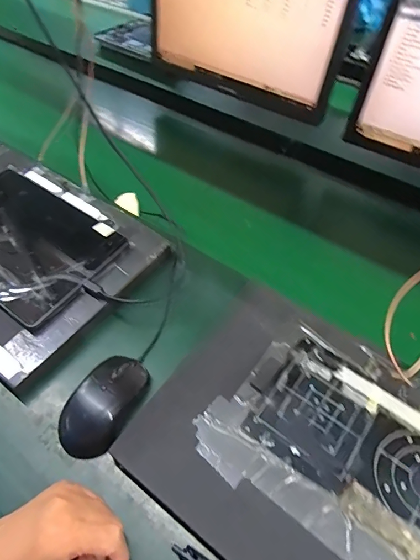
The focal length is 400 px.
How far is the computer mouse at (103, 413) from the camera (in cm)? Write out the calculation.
Edges: (133, 358), (69, 455)
Real size ~ 12.2 cm
Apparent size = sqrt((133 - 69)**2 + (455 - 358)**2) = 116 px
Distance = focal length * real size / apparent size = 400 * 12.2 / 116 = 42.1 cm
